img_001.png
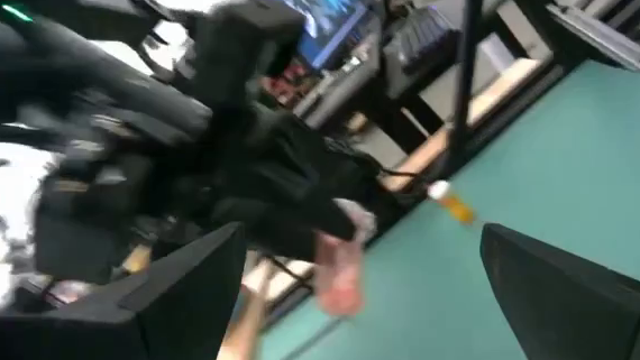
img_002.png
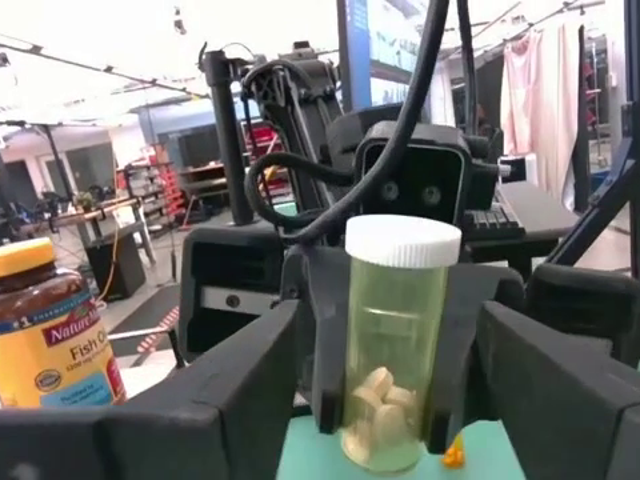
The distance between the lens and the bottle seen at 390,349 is 10.1 centimetres.
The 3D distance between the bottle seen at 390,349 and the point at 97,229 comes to 444.5 centimetres.
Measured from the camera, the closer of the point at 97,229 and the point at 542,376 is the point at 542,376.
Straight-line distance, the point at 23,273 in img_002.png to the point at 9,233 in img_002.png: 376.4 centimetres.
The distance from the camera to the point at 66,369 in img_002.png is 29.8 centimetres.
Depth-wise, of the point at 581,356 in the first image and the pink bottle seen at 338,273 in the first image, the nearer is the point at 581,356 in the first image.
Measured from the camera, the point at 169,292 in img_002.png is 388.5 centimetres away.
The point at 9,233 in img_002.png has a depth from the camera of 339.4 centimetres.
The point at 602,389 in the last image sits 6.0 centimetres from the camera.
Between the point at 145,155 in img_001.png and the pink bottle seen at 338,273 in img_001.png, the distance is 10.8 centimetres.
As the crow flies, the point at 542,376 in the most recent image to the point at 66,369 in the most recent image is 31.2 centimetres.
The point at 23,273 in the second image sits 29.5 centimetres from the camera.
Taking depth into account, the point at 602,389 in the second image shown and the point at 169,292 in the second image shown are 408.3 centimetres apart.
